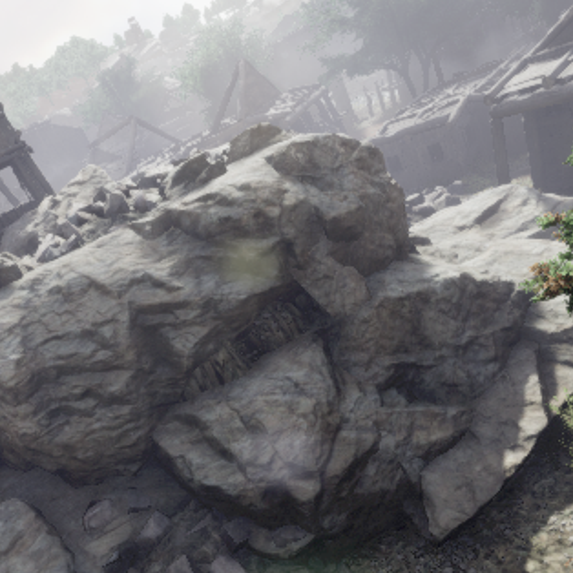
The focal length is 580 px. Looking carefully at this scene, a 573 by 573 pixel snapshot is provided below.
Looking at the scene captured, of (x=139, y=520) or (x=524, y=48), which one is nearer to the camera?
(x=139, y=520)

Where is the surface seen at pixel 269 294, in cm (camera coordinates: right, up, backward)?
(-38, -22, -1233)

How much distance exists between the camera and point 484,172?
95.1 ft

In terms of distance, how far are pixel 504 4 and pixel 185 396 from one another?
37.4 meters

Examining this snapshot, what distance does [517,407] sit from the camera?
11367 mm

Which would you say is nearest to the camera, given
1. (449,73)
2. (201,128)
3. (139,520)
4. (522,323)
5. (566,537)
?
(566,537)

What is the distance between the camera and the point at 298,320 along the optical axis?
1272 cm

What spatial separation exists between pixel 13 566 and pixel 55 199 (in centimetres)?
1150

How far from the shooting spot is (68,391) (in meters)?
11.3

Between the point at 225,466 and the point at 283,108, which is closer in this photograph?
the point at 225,466

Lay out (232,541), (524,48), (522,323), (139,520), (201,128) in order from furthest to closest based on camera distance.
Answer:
(201,128) > (524,48) > (522,323) > (139,520) > (232,541)

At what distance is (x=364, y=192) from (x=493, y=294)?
371 cm

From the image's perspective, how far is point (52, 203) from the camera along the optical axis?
18.3 m

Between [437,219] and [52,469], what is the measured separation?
47.8 ft

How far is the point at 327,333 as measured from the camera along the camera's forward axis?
12.7 metres

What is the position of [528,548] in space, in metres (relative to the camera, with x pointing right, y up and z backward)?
(3.98, -4.34, -9.39)

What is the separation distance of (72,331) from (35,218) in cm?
825

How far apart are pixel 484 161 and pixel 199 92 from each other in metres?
29.7

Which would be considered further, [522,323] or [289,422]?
[522,323]

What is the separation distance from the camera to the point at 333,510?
405 inches

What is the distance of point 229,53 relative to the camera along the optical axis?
52.1 m

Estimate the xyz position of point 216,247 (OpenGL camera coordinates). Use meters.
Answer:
(-1.52, 0.79, -12.55)

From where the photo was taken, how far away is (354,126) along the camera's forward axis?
54.2 meters
